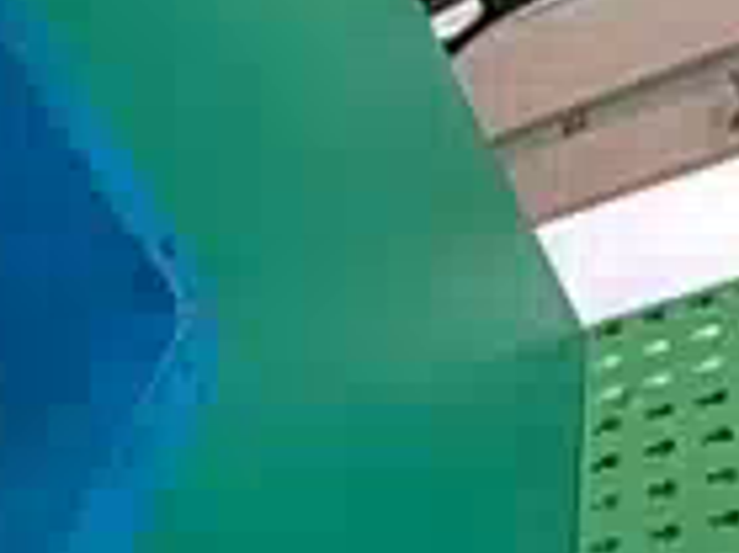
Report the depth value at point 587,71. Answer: 201.3 centimetres
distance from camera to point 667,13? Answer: 206.7 centimetres
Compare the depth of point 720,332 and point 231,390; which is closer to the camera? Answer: point 231,390
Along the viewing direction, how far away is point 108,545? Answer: 27.5 centimetres
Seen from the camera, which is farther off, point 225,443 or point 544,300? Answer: point 544,300
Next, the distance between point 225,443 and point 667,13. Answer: 173.1 centimetres
